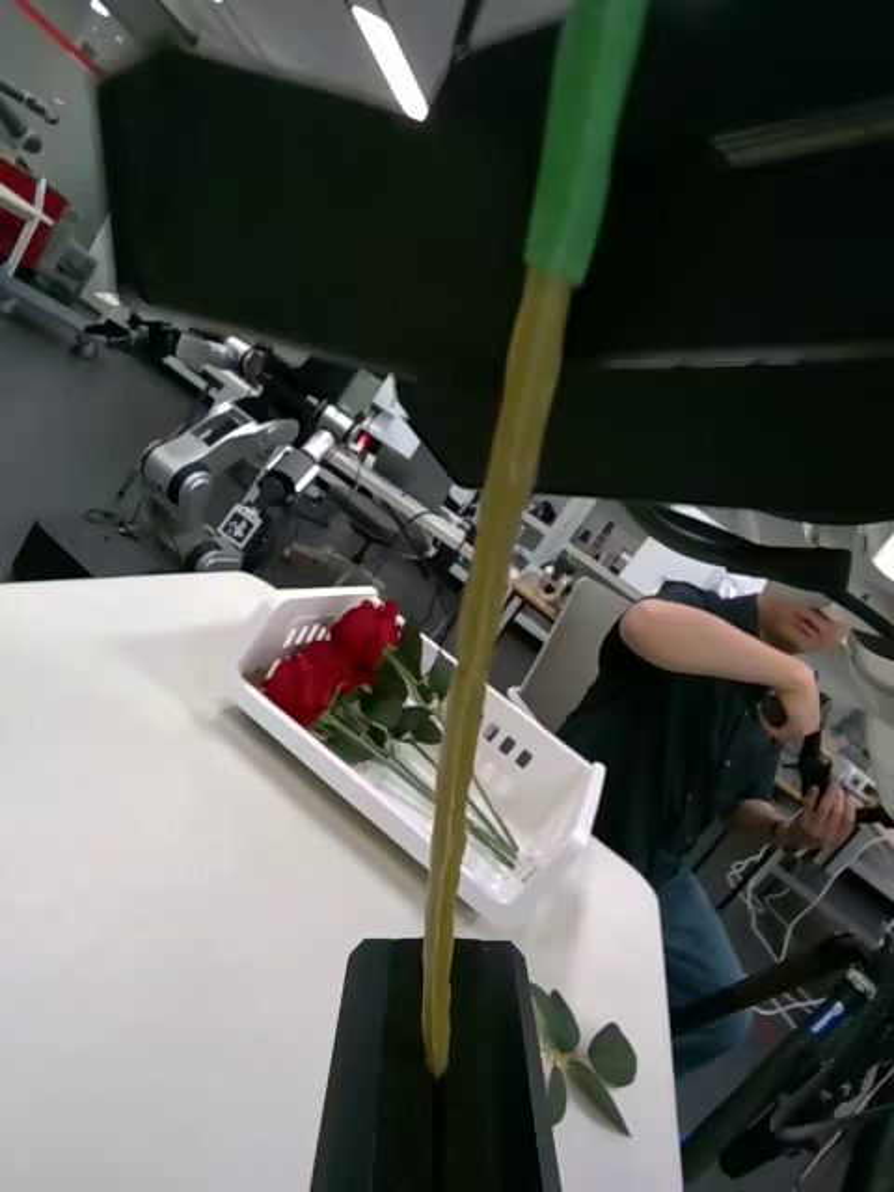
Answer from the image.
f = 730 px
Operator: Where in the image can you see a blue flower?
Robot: Not in view.
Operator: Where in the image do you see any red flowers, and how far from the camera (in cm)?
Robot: (338, 667), 75.0 cm
